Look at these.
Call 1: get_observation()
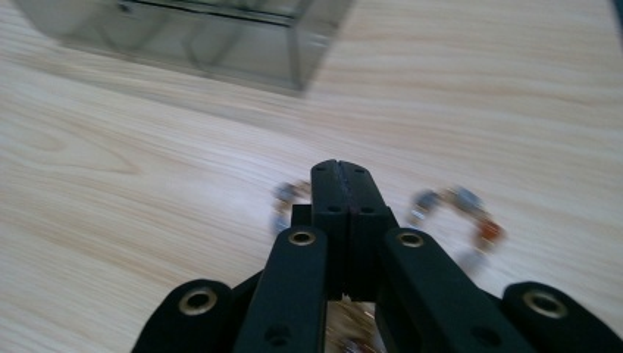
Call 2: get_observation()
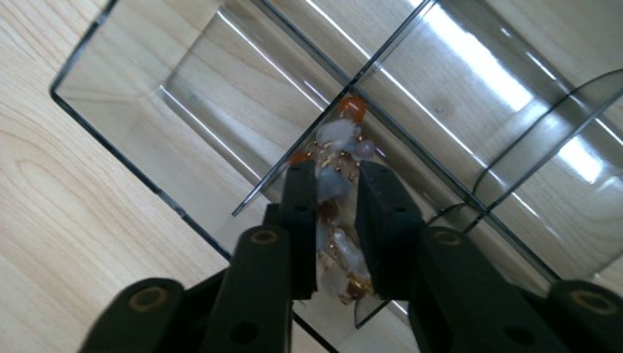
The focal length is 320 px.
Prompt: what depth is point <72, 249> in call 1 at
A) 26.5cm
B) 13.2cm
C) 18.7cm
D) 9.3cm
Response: B

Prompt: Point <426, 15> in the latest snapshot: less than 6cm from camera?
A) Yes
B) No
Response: B

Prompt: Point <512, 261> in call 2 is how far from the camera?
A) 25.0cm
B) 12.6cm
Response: B

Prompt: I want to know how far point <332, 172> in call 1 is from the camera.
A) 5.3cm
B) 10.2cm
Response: B

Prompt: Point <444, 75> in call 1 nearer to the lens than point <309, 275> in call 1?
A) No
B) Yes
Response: A

